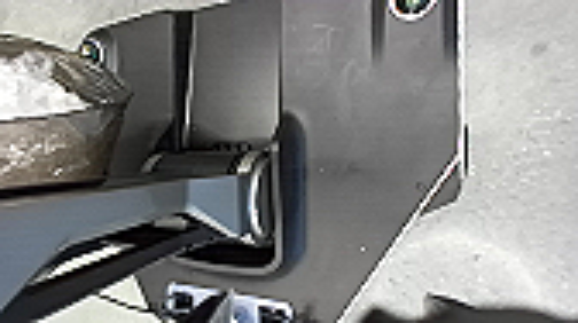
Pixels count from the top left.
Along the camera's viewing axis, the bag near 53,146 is 271 millimetres out.
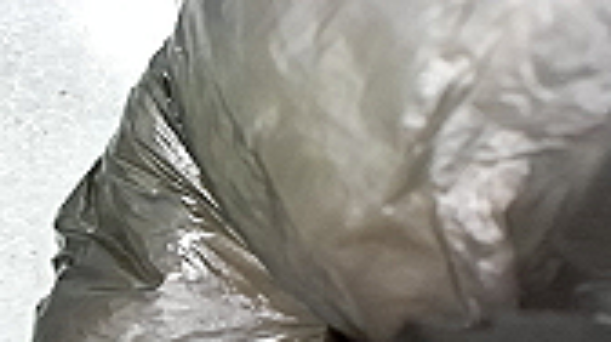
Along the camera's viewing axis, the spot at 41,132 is 609 millimetres out.
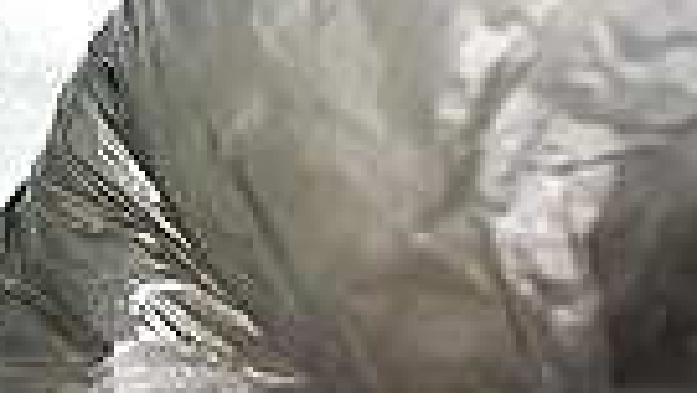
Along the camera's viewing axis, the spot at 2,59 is 572 millimetres out.
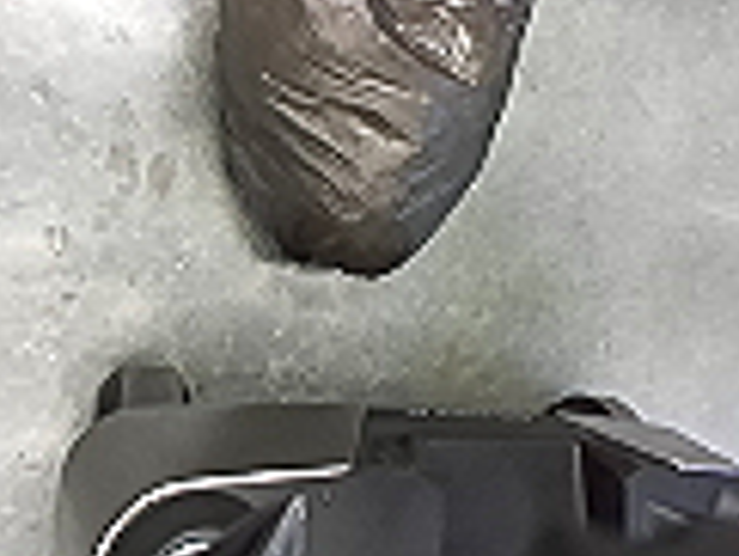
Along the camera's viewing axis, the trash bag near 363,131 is 452 millimetres out.
